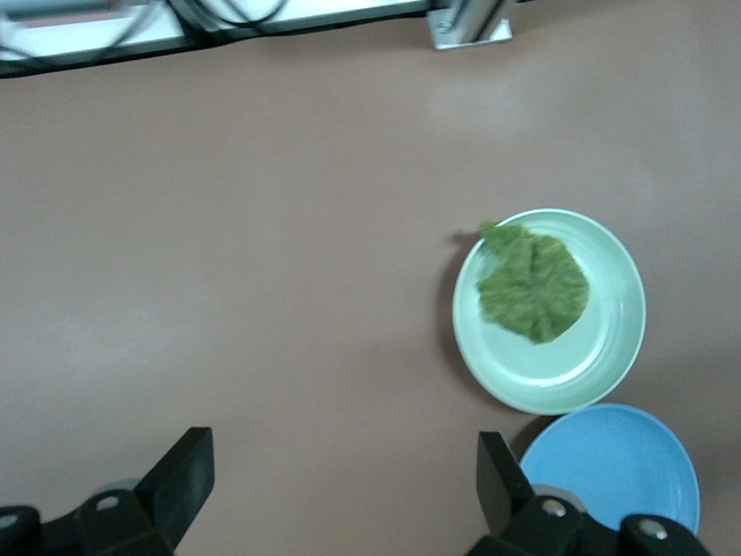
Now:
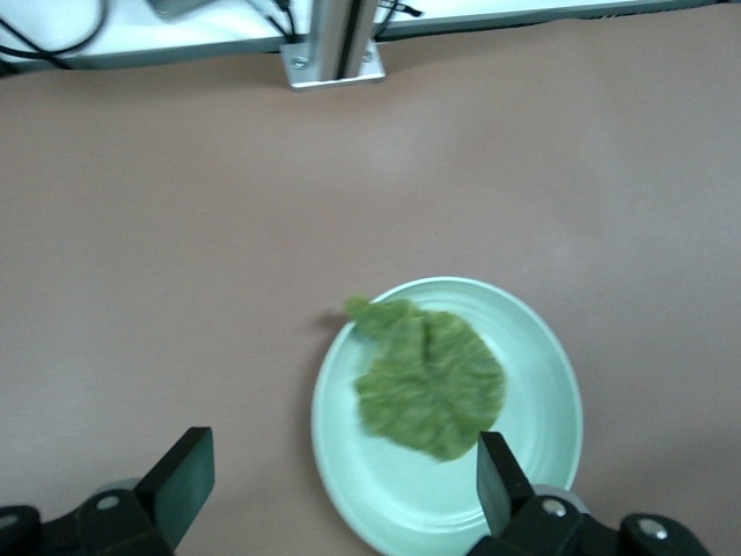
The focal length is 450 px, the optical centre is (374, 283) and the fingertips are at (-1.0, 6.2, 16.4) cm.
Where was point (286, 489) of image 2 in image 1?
[428, 353]
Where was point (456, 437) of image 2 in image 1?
[549, 327]
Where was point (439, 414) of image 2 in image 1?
[537, 310]
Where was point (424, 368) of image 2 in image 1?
[530, 276]
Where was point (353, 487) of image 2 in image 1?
[477, 354]
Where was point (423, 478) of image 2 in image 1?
[523, 354]
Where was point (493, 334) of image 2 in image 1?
[582, 254]
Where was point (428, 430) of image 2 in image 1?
[529, 321]
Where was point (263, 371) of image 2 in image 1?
[413, 272]
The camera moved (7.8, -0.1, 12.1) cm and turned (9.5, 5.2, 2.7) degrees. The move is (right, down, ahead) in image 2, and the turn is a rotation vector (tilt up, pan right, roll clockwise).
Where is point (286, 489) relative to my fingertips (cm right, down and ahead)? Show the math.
Match in image 1: (428, 353)
Lens distortion: small
With the camera's turn undone = (428, 353) rotated by (-9.5, -5.2, -2.7) degrees = (393, 430)
Shift in x = 393 − 286 = 107 px
Pixels from centre = 393 − 374 = 19 px
Depth = (focal length × move right − pixels from centre × move ahead) ÷ shift = (450 × 7.8 − 19 × 12.1) ÷ 107 = (3510 − 229.9) ÷ 107 = 3280.1 ÷ 107 = 30.7 cm
Right of the camera = (x − centre x) × depth ÷ focal length = (286 − 374) × 30.7 ÷ 450 = -6.0 cm
Down from the camera = (y − centre y) × depth ÷ focal length = (489 − 283) × 30.7 ÷ 450 = 14.1 cm
Offset = (right, down, depth) − fingertips = (-6.0, 14.1, 30.7) − (-1.0, 6.2, 16.4) = (-5.0, 7.9, 14.3) cm
Is that point where the fingertips would close? no
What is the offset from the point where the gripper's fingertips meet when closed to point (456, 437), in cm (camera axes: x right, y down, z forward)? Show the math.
Match in image 1: (549, 327)
Lens distortion: small
With the camera's turn undone = (549, 327) rotated by (-9.5, -5.2, -2.7) degrees = (511, 394)
Shift in x = 511 − 456 = 55 px
Pixels from centre = 511 − 374 = 137 px
Depth = (focal length × move right − pixels from centre × move ahead) ÷ shift = (450 × 7.8 − 137 × 12.1) ÷ 55 = (3510 − 1657.7) ÷ 55 = 1852.3 ÷ 55 = 33.7 cm
Right of the camera = (x − centre x) × depth ÷ focal length = (456 − 374) × 33.7 ÷ 450 = 6.1 cm
Down from the camera = (y − centre y) × depth ÷ focal length = (437 − 283) × 33.7 ÷ 450 = 11.5 cm
Offset = (right, down, depth) − fingertips = (6.1, 11.5, 33.7) − (-1.0, 6.2, 16.4) = (7.1, 5.3, 17.3) cm
Is that point where the fingertips would close? no
